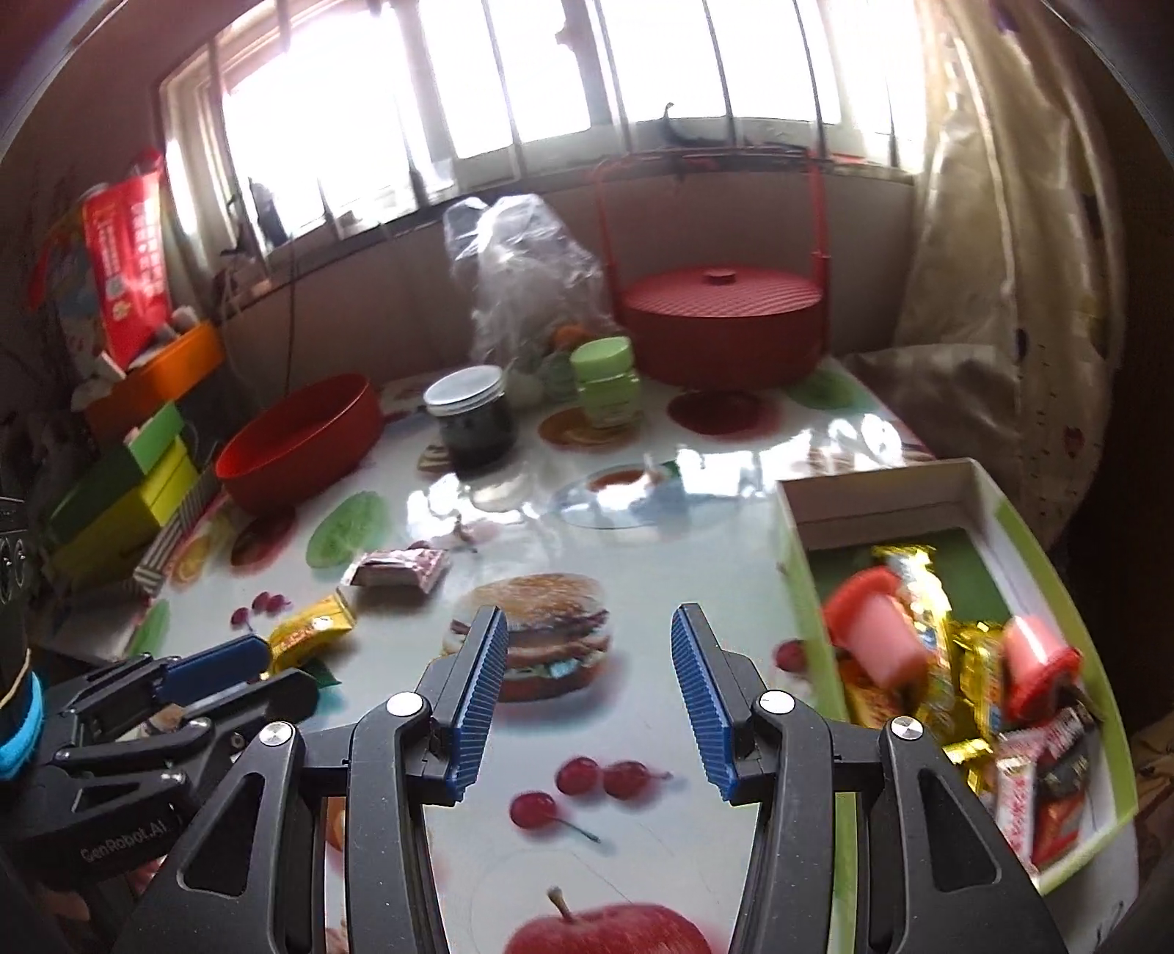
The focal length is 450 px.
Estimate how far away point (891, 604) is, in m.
0.152
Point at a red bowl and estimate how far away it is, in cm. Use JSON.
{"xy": [315, 435], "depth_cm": 36.6}
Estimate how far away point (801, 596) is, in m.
0.192
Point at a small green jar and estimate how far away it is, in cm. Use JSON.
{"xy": [605, 379], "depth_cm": 35.0}
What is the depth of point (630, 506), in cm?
29.3
